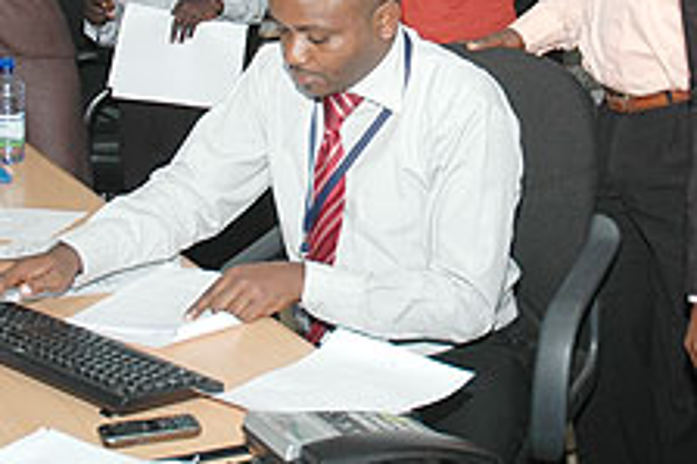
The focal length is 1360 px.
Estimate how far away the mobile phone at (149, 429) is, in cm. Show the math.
Edges: (98, 436), (199, 422)
True size across the line of sight ≈ 11.3 cm
Size in pixels = √((199 − 98)² + (436 − 422)²) = 102 px
Distance from the camera = focal length × true size ÷ size in pixels = 1360 × 11.3 ÷ 102 = 150.7 cm
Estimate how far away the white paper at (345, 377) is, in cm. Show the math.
Edges: (248, 380), (469, 382)
True size across the line of sight ≈ 26.9 cm
Size in pixels = √((469 − 248)² + (382 − 380)²) = 221 px
Distance from the camera = focal length × true size ÷ size in pixels = 1360 × 26.9 ÷ 221 = 165.5 cm
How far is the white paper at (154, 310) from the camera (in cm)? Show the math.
Edges: (70, 318), (218, 276)
True size across the line of sight ≈ 21.7 cm
Size in pixels = √((218 − 70)² + (318 − 276)²) = 154 px
Distance from the camera = focal length × true size ÷ size in pixels = 1360 × 21.7 ÷ 154 = 191.6 cm
